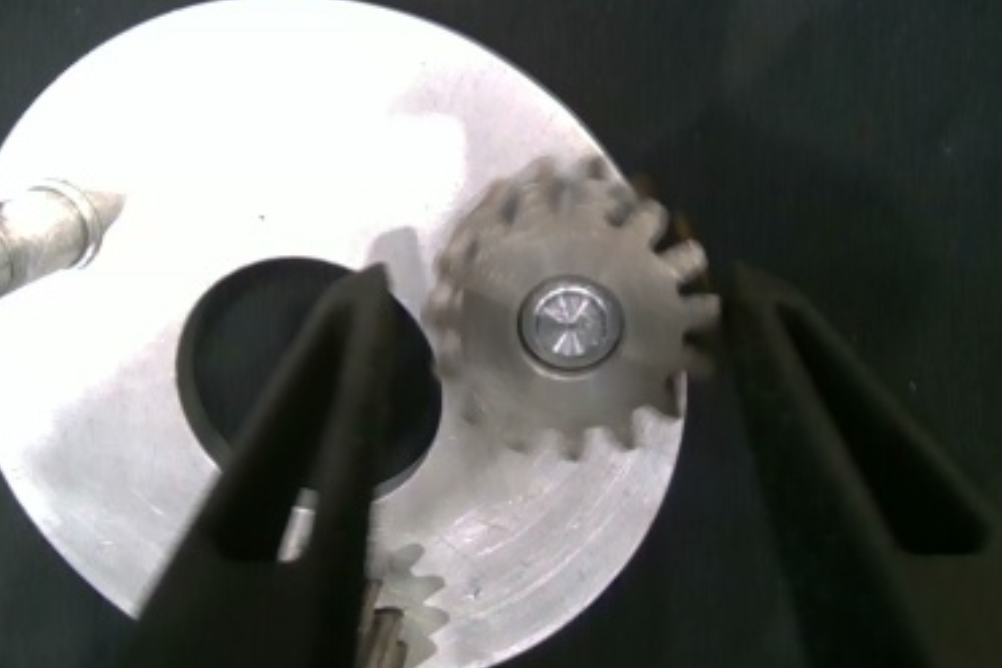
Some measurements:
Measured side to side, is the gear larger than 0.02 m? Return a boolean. true
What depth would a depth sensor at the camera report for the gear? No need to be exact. around 0.11 m
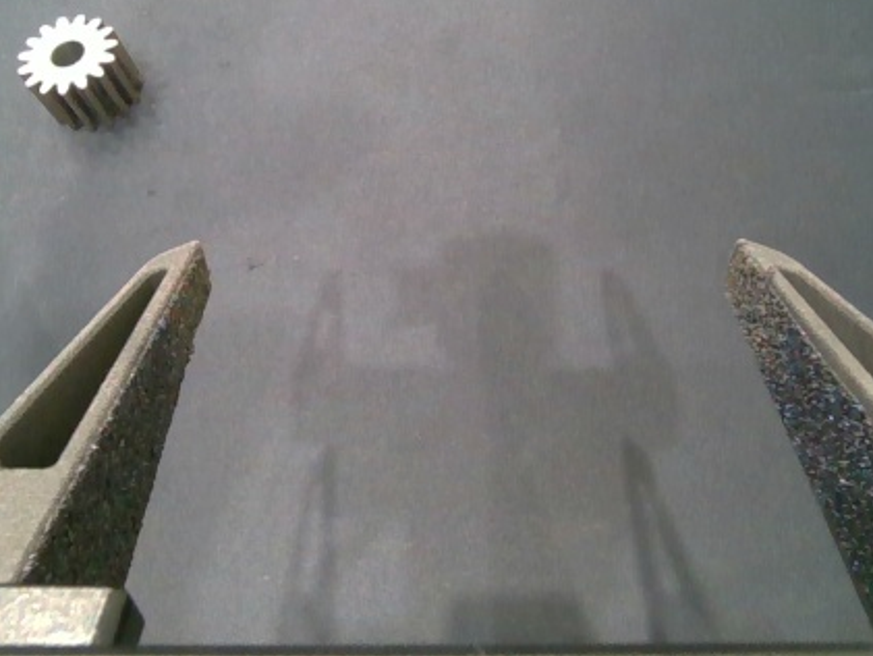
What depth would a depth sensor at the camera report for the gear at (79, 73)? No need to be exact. around 0.27 m
